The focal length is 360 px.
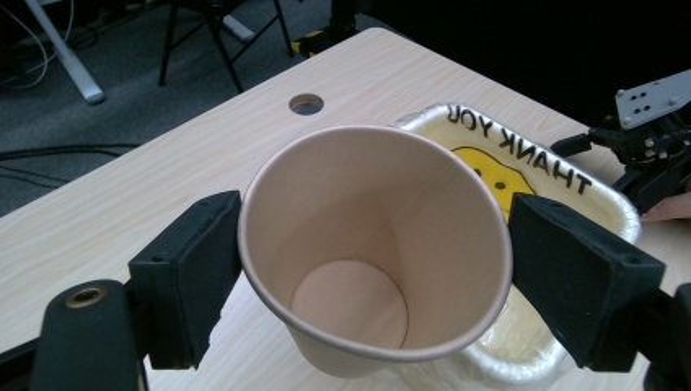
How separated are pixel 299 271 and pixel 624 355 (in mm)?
124

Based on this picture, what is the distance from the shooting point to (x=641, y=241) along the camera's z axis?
37.2cm

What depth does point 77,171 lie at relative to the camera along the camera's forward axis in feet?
3.991

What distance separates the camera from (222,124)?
1.558ft

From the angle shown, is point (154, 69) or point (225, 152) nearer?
point (225, 152)

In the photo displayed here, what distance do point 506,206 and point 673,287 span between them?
20.5 cm

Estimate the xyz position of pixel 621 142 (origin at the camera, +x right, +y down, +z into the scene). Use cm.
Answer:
(29.9, -5.8, 38.0)

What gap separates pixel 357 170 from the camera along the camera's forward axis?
5.28 inches

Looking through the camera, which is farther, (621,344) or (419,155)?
(419,155)

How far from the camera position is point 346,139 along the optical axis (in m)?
0.117

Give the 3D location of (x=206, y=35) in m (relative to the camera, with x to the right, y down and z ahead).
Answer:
(-0.694, -0.800, 1.749)

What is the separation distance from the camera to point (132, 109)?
55.20 inches

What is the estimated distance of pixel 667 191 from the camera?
34.0 cm

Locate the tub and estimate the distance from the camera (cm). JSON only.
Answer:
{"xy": [605, 202], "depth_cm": 22.8}

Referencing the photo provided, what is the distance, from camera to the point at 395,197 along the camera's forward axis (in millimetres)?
144

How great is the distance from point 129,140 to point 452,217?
146.4 centimetres

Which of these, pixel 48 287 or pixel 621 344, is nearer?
pixel 621 344

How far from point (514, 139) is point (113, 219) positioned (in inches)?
15.76
